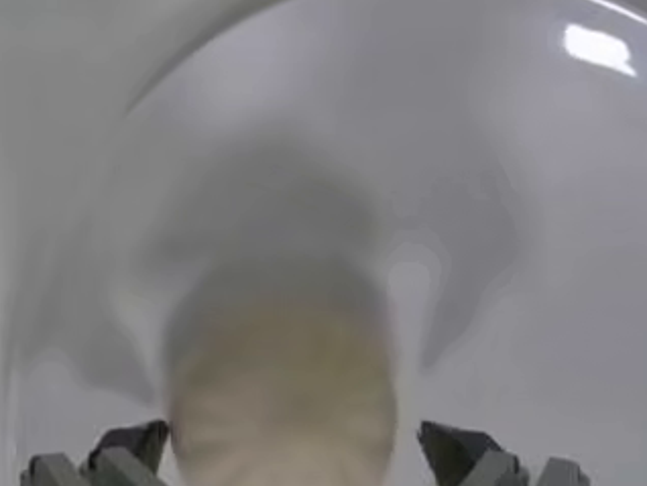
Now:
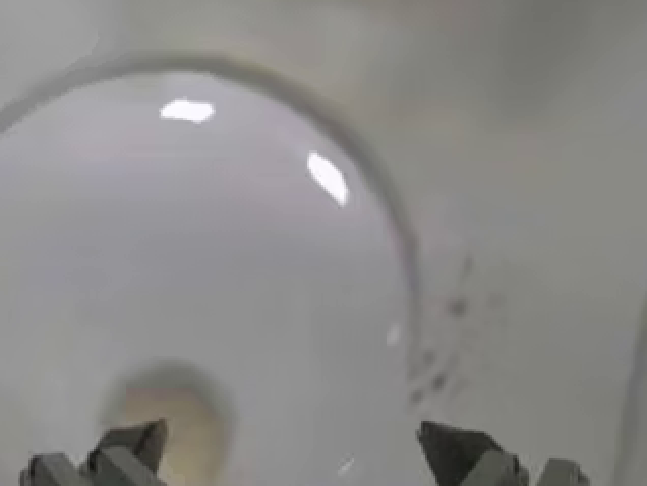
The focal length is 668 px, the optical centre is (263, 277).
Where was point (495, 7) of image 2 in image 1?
out of view
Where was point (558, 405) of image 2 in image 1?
out of view
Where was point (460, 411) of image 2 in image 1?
out of view
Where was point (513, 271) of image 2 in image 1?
out of view
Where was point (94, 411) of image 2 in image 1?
out of view
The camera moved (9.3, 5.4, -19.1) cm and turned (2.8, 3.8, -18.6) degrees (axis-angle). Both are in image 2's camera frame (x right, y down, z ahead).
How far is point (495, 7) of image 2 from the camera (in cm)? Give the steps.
Match in image 1: out of view, so can't triangulate
Depth by eye ~ 48.5 cm
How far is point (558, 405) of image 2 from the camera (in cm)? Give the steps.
Match in image 1: out of view, so can't triangulate
Depth by eye ~ 48.8 cm
